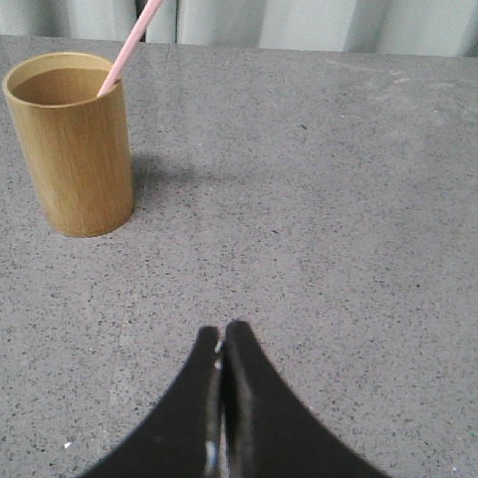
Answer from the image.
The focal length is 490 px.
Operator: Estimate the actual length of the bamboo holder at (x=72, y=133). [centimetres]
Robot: about 14.6 centimetres
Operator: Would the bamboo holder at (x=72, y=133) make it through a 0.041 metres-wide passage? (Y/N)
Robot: N
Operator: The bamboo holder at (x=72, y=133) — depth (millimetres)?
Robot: about 342 millimetres
